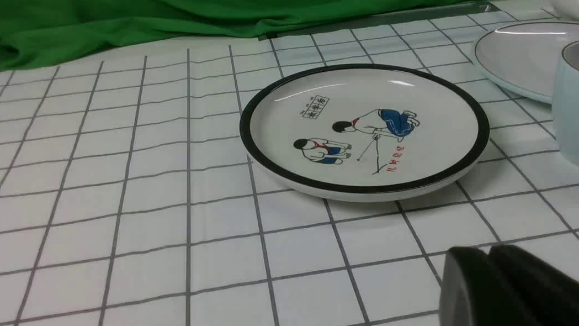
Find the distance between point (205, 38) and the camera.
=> From the lens, point (205, 38) is about 58.3 centimeters away.
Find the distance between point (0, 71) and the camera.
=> From the lens, point (0, 71) is about 53.9 centimeters away.
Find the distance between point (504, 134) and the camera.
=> From the lens, point (504, 134) is about 39.4 centimeters away.
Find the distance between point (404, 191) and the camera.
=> From the lens, point (404, 191) is about 31.2 centimeters away.
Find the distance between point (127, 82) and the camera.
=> From the lens, point (127, 82) is about 50.2 centimeters away.
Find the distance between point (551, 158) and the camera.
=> From the lens, point (551, 158) is about 36.6 centimeters away.
